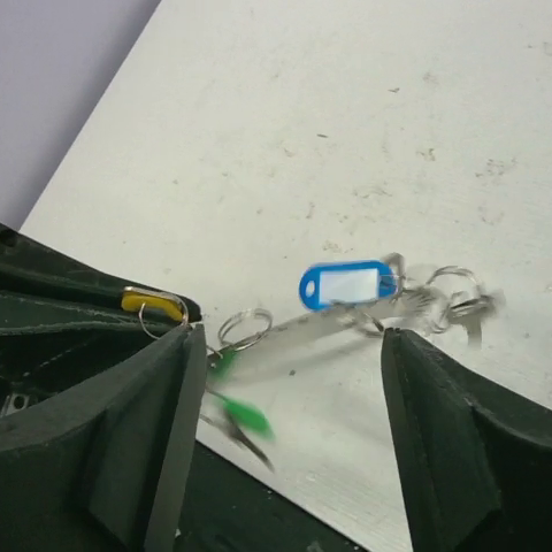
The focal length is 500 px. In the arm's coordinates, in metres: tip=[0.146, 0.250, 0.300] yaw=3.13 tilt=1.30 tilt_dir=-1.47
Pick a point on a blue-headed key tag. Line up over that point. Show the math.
Blue-headed key tag: pixel (354, 282)
Going straight down, the gripper lands at: (439, 431)
Offset right in the picture: about -0.001 m
Offset up in the picture: about 0.044 m
Picture right, in the arm's axes = (cos(yaw), sin(yaw)) = (cos(3.13), sin(3.13)) = (-1.000, 0.012)
Picture up, in the arm's axes = (-sin(yaw), cos(yaw)) = (-0.012, -1.000)
Move = offset right * picture right + offset up * picture up = -0.001 * (-1.000, 0.012) + 0.044 * (-0.012, -1.000) = (0.000, -0.044) m
Goal = tip + move = (0.146, 0.250) + (0.000, -0.044) = (0.146, 0.206) m
Length of the move = sqrt(0.000^2 + (-0.044)^2) = 0.044 m
Lined up already (within 0.02 m)? 0.044 >= 0.02, so no
